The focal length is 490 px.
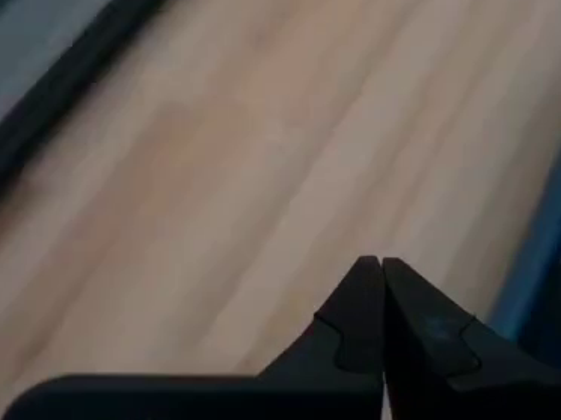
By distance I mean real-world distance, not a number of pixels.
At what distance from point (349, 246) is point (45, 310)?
15.1 cm

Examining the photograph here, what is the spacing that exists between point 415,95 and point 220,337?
164 mm

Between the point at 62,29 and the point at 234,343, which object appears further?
the point at 62,29

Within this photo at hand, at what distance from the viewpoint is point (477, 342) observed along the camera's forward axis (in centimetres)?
6.5

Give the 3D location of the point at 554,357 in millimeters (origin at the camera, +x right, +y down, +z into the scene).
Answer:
(108, 58, 180)

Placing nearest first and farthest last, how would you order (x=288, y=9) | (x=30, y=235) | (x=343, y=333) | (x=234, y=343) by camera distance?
(x=343, y=333)
(x=234, y=343)
(x=30, y=235)
(x=288, y=9)

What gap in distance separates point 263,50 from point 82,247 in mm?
144

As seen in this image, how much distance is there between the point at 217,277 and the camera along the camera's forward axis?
24.7 centimetres

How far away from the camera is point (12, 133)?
0.910 feet

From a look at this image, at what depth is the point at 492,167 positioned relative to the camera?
0.247 meters

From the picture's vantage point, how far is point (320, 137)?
262 millimetres

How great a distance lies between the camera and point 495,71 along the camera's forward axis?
26.3 centimetres

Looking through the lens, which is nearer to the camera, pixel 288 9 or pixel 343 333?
pixel 343 333

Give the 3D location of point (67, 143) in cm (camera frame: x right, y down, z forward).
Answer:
(-11.3, -3.6, 27.7)

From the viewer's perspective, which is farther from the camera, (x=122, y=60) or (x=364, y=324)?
(x=122, y=60)

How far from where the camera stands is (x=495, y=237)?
23.7 centimetres

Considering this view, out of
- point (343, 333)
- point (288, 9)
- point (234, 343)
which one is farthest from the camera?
point (288, 9)

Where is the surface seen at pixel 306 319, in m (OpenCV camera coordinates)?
(0.013, 0.053, 0.237)

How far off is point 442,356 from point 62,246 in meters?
0.236

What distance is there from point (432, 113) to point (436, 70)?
0.092 ft

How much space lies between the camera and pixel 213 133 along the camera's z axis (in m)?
0.270

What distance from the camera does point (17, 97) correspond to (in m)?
0.279

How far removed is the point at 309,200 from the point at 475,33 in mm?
140
